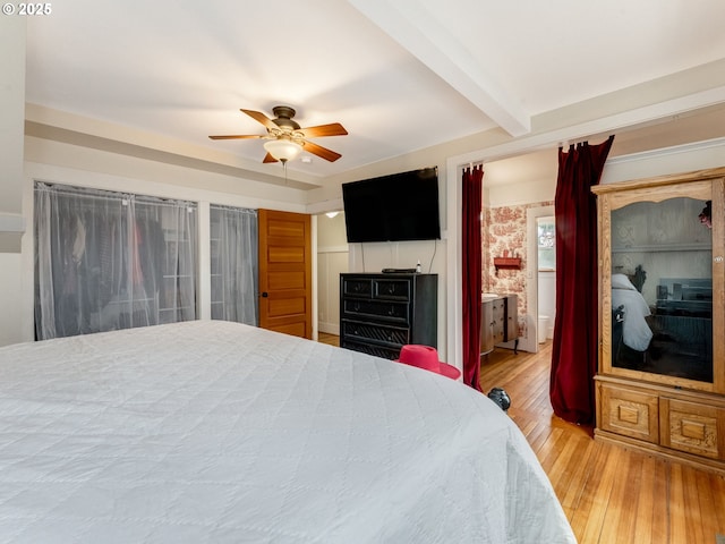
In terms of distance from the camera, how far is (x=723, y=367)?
6.71ft

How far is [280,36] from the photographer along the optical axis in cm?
185

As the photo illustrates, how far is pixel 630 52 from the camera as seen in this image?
200cm

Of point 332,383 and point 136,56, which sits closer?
point 332,383

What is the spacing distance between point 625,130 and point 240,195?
3.86 metres

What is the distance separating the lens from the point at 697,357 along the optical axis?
2174mm

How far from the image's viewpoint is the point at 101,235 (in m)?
3.28

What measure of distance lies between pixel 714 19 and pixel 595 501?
2589mm

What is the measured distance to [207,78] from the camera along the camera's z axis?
224cm

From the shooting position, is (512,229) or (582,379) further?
(512,229)

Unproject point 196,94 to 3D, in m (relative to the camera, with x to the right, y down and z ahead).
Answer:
(-1.20, -1.28, 2.45)

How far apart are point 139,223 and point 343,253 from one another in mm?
3299

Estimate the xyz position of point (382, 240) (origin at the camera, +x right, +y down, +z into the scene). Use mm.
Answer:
(223, -350, 3799)

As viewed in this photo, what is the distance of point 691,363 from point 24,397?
11.1ft

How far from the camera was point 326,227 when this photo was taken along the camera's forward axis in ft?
21.1

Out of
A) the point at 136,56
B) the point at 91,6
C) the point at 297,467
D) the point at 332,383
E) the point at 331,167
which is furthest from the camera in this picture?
the point at 331,167

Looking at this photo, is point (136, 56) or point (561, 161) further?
point (561, 161)

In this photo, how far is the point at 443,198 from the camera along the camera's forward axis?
3.39m

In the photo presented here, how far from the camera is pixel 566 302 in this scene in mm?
2770

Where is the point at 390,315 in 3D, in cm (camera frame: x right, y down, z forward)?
(27, 42, 324)

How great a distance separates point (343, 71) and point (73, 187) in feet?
9.10

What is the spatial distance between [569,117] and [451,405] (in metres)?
2.61

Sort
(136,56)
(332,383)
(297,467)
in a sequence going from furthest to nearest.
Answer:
1. (136,56)
2. (332,383)
3. (297,467)
